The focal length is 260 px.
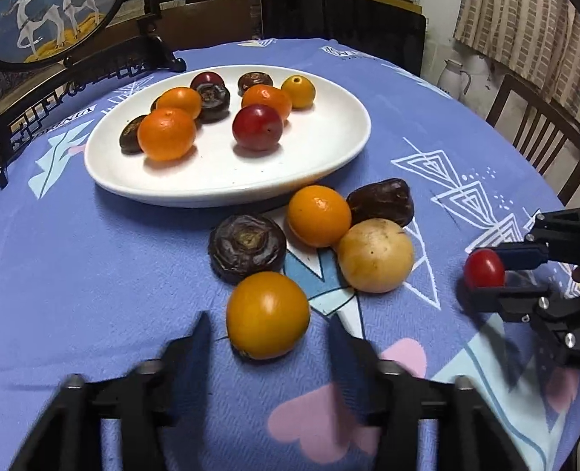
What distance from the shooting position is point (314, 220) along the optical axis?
13.7 centimetres

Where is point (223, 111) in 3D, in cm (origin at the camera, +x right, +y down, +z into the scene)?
(-6.3, -12.2, 23.0)

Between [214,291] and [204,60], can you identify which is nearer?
[214,291]

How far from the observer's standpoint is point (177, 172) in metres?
0.186

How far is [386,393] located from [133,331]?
124 mm

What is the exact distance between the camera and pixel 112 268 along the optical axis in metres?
0.138

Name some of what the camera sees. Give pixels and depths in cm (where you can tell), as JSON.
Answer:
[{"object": "yellow-orange fruit", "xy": [268, 314], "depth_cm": 9.9}, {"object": "tan round fruit", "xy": [376, 255], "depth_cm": 12.1}, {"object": "white jug", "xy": [457, 72], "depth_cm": 95.9}, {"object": "black stand", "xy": [51, 15]}, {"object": "white plate", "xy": [327, 159]}, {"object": "red tomato", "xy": [484, 268], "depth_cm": 11.9}]

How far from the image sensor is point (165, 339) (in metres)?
0.116

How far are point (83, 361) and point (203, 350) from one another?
0.263ft

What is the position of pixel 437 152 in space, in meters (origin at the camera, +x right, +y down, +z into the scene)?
(0.162, -0.092, 0.244)

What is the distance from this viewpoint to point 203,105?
220mm

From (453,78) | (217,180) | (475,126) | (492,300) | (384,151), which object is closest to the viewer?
(492,300)

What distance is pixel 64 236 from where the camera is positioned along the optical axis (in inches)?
5.93

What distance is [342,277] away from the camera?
146 millimetres

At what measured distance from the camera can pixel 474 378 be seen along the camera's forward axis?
105 millimetres

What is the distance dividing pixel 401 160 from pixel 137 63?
0.504 metres

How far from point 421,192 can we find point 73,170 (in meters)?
0.341

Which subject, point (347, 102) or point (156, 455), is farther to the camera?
point (347, 102)
